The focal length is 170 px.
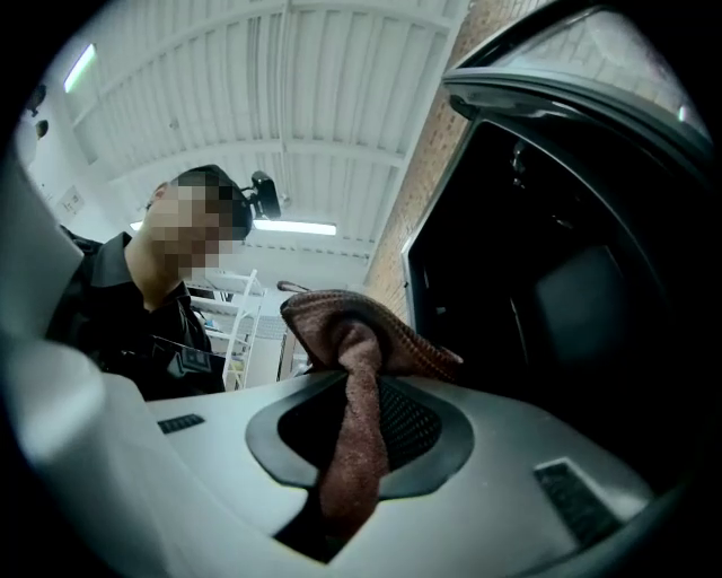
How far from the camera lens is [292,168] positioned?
1806mm

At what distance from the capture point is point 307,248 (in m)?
3.148

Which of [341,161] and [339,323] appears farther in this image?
[341,161]

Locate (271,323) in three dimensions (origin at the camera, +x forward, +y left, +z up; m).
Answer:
(3.200, 1.844, -0.778)

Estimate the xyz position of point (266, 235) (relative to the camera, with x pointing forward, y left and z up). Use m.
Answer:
(2.799, 1.722, 0.913)

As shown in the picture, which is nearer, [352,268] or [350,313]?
[350,313]

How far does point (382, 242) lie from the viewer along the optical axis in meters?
2.159

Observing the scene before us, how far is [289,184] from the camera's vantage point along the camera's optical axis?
1984 mm

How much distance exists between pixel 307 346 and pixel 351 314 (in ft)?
0.123

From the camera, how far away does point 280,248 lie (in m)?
3.099

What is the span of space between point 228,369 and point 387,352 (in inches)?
98.71

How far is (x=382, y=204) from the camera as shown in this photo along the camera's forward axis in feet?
7.554

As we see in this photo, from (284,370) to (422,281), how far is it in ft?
12.009

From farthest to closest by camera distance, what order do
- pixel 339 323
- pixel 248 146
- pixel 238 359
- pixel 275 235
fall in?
1. pixel 275 235
2. pixel 238 359
3. pixel 248 146
4. pixel 339 323

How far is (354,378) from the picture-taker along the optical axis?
0.323 feet

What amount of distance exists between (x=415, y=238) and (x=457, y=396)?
1.157 feet

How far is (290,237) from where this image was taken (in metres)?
2.878

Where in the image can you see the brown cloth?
(350,450)
